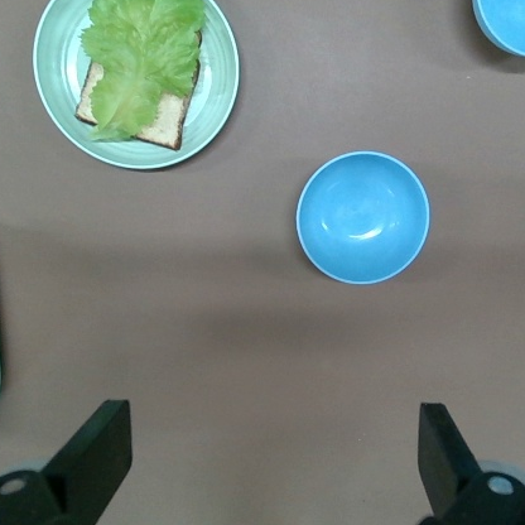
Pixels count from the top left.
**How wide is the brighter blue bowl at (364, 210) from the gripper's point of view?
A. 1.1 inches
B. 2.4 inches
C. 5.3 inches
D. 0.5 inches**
C.

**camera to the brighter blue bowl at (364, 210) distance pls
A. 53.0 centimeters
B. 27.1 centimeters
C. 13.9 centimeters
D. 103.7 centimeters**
A.

